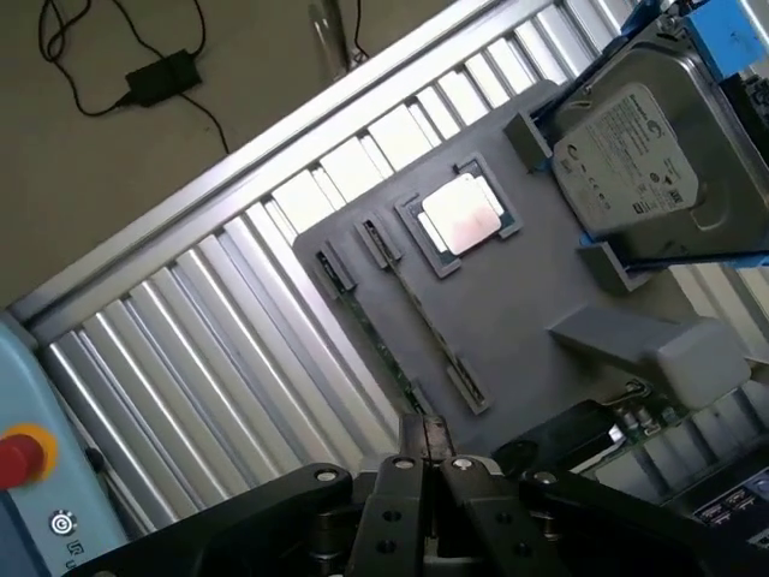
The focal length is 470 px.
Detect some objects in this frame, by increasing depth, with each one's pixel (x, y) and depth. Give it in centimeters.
1. silver CPU processor: [653, 156]; 21.1 cm
2. black electronic device: [588, 429]; 25.6 cm
3. blue control box: [57, 516]; 29.0 cm
4. black electronic device: [733, 501]; 30.0 cm
5. gray plastic tray: [494, 307]; 31.8 cm
6. black power adapter: [168, 77]; 114.2 cm

